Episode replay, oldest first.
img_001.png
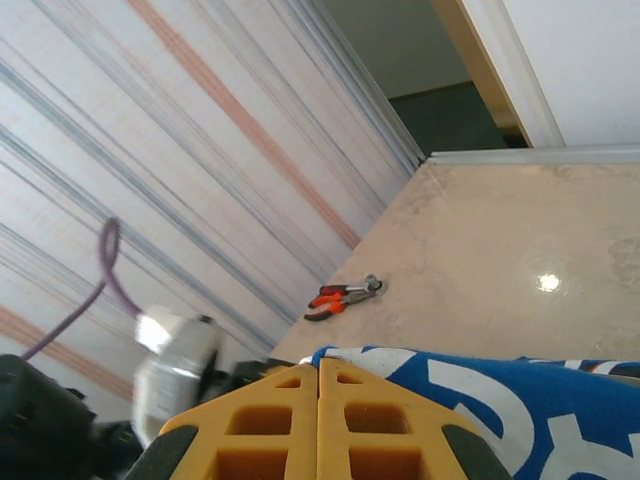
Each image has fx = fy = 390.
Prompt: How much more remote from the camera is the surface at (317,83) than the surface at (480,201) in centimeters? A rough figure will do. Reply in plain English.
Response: Approximately 12 cm.

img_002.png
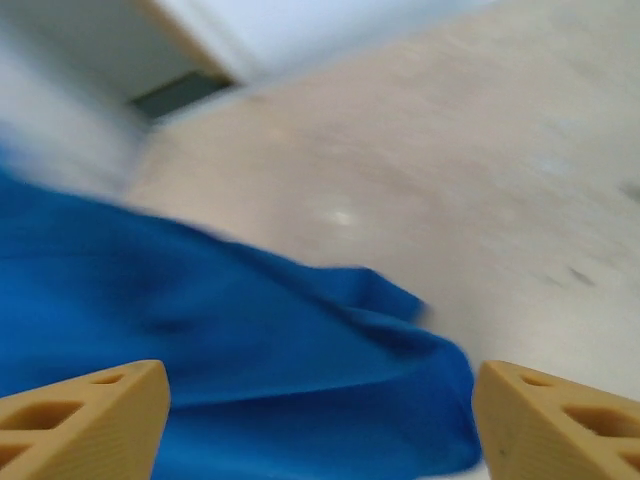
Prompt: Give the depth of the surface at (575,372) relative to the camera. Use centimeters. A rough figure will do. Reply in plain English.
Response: It's roughly 25 cm from the lens.

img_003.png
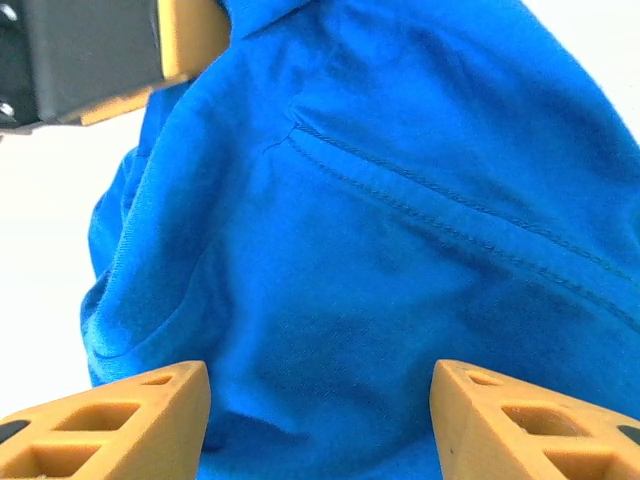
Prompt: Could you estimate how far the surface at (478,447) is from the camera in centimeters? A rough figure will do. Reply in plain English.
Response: Close to 7 cm.

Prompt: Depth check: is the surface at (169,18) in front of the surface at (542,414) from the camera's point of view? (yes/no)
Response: no

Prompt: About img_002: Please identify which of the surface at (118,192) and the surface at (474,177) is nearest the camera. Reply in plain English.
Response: The surface at (474,177) is closest.

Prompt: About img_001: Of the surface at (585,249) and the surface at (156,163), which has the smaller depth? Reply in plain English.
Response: The surface at (585,249), I think.

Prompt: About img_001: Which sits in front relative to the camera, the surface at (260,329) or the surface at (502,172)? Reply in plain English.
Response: Going with the surface at (502,172).

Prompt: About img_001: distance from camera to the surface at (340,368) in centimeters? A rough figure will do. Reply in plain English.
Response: Estimated at 9 cm.

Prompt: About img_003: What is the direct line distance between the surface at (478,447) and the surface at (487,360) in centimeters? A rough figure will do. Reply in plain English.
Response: That's roughly 4 cm.

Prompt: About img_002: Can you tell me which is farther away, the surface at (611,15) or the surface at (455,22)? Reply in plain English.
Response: My answer is the surface at (455,22).

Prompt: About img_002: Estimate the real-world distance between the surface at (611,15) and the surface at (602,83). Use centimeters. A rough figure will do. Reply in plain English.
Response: Looks like 7 cm.

